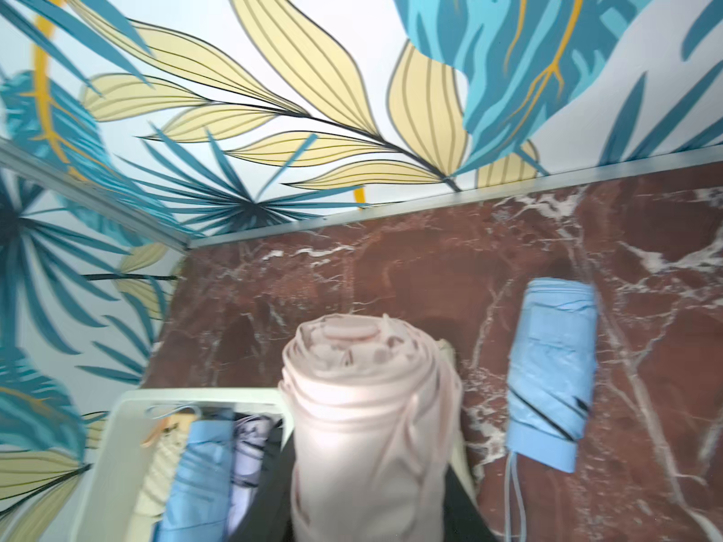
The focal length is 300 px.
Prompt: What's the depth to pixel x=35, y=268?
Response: 54.5 cm

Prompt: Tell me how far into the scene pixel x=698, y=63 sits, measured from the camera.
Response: 26.5 cm

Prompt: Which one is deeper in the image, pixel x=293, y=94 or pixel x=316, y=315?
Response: pixel x=316, y=315

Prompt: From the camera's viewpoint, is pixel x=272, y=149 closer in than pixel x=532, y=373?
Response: no

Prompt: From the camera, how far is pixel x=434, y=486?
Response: 7.4 cm

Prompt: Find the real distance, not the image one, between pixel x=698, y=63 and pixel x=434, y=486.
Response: 40.1 cm

